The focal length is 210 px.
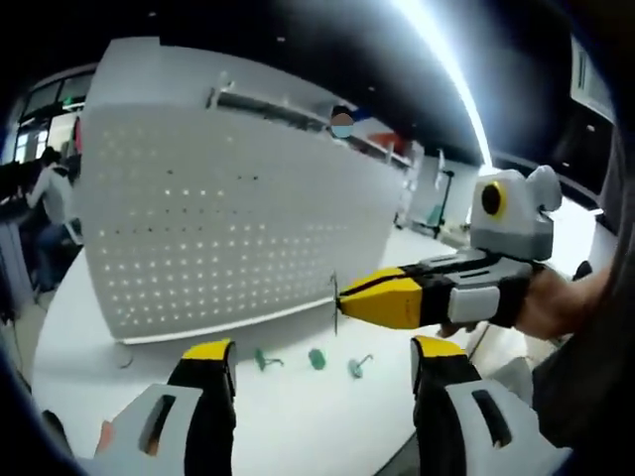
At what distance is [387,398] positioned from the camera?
0.895 feet

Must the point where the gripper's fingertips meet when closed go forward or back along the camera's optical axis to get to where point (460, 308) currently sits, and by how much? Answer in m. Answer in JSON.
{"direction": "back", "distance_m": 0.031}

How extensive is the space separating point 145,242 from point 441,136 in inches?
194.53

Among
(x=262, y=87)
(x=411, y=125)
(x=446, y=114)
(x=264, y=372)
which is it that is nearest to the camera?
(x=264, y=372)

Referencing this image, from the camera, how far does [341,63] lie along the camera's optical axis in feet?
6.715

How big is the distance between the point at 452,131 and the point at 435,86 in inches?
60.45

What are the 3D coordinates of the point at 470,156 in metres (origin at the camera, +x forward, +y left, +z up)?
(3.931, -3.729, 2.145)

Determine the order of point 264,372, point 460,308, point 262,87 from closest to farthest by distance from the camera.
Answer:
1. point 460,308
2. point 264,372
3. point 262,87

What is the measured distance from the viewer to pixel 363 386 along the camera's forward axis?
0.971 feet

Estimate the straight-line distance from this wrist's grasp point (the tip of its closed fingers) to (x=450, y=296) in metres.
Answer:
0.082

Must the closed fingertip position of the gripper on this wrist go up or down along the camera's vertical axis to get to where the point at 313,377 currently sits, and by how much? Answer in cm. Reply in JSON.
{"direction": "down", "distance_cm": 17.5}

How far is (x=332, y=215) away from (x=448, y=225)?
350.0 centimetres

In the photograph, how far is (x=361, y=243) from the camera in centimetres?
54.5

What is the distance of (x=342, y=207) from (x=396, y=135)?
4563 mm

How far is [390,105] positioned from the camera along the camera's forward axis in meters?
2.961

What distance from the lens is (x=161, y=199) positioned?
21.4 centimetres

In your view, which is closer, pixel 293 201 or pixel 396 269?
pixel 396 269

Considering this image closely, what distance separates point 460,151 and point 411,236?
13.218ft

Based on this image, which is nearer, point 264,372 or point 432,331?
point 264,372

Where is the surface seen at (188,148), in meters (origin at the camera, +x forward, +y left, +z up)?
(0.213, 0.171, 0.122)

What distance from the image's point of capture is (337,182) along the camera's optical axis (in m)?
0.408

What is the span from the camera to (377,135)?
12.391 ft

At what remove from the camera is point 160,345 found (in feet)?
0.836

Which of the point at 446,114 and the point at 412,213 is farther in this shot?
the point at 412,213

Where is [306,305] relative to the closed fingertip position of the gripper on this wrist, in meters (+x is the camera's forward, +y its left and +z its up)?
(0.365, 0.033, -0.102)

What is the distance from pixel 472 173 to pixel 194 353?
5.657 meters

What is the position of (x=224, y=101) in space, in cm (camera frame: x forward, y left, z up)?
(183.2, 109.9, 161.3)
